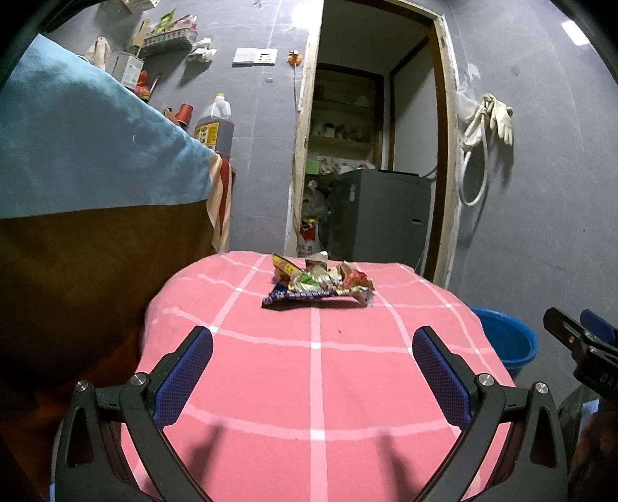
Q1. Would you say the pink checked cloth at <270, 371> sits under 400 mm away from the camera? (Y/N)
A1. Y.

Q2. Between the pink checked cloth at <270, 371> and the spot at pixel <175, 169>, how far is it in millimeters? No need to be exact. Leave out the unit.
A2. 309

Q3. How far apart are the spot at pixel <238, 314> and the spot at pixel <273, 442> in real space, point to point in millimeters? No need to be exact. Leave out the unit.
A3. 164

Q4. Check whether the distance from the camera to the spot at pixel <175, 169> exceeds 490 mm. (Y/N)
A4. N.

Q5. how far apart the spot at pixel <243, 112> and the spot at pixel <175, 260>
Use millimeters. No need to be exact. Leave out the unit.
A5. 660

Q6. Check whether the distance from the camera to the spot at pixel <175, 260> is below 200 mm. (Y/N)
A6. N.

